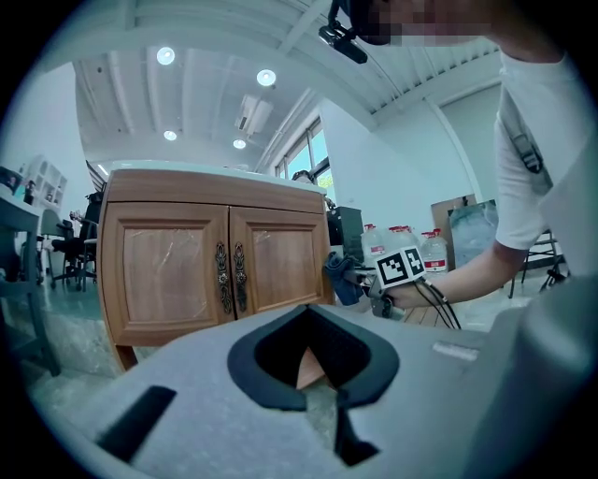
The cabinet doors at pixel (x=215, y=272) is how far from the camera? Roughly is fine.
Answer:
25 cm, roughly.
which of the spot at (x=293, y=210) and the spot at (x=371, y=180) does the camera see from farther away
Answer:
The spot at (x=371, y=180), I'd say.
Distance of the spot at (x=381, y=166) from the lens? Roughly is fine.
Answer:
Approximately 212 cm.
